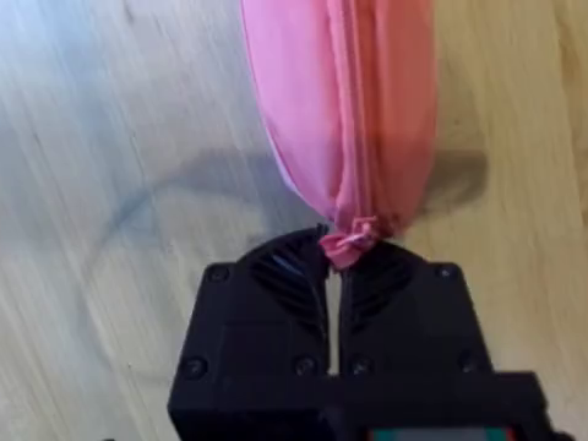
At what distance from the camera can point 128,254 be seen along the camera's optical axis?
0.823 ft

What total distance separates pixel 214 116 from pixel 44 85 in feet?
0.274

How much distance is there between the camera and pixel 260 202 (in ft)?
0.807

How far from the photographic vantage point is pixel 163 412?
27.1 cm

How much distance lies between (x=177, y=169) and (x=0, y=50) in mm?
99

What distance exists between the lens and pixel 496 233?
0.824ft

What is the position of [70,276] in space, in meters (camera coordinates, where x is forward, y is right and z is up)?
(0.253, -0.120, -0.030)

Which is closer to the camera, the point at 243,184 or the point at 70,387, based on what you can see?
the point at 243,184

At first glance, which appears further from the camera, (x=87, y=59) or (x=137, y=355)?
(x=137, y=355)

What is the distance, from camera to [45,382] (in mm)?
266

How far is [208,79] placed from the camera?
23.2cm

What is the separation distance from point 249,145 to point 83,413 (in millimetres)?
182

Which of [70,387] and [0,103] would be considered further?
[70,387]

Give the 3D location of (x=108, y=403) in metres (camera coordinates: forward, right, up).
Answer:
(0.269, -0.106, -0.106)

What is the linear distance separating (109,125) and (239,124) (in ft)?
0.215

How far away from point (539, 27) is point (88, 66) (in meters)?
0.234

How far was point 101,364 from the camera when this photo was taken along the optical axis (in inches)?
10.40

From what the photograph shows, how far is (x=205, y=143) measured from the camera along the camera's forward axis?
23.9cm

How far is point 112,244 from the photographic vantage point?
0.819ft

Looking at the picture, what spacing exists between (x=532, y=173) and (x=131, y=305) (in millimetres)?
237

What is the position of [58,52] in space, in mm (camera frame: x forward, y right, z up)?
(229, -115, 83)
